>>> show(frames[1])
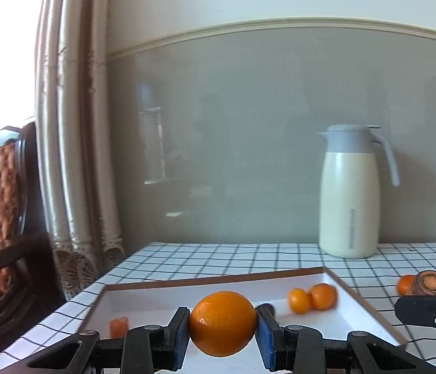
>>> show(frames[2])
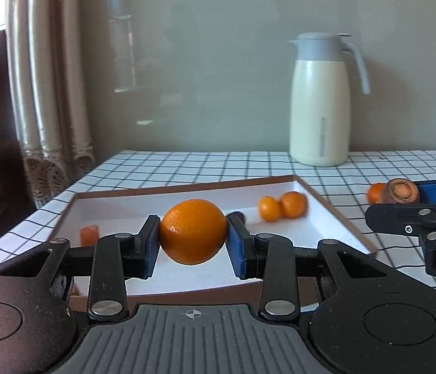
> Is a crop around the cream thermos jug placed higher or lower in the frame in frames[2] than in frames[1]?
higher
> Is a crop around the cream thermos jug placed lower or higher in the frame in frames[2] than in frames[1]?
higher
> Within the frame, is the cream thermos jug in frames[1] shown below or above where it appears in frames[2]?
below
